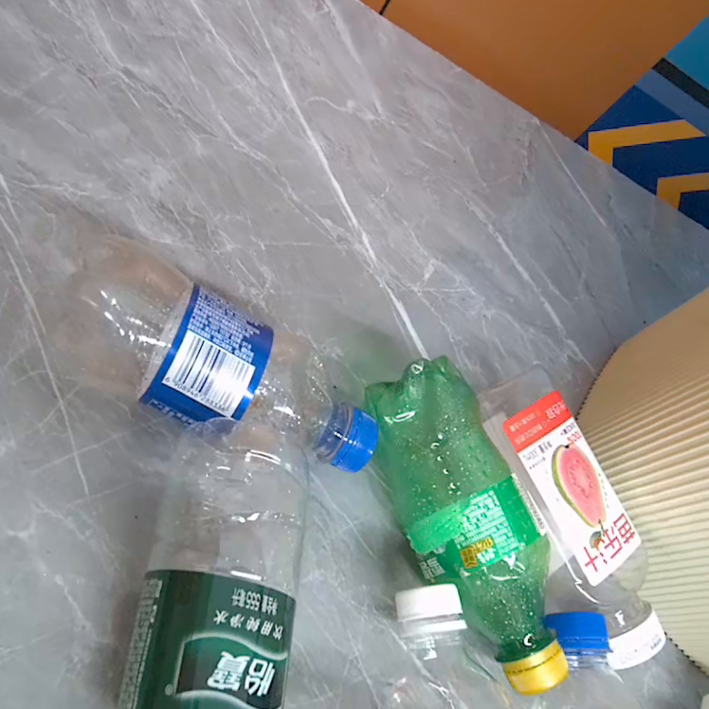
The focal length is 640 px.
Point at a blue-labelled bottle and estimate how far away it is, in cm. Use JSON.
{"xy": [201, 354], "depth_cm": 27.1}
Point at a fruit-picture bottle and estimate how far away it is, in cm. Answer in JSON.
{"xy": [575, 491], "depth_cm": 34.7}
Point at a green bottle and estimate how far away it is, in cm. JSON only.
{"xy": [463, 500], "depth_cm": 30.4}
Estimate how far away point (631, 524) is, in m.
0.361
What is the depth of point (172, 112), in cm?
38.1
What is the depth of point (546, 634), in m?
0.316
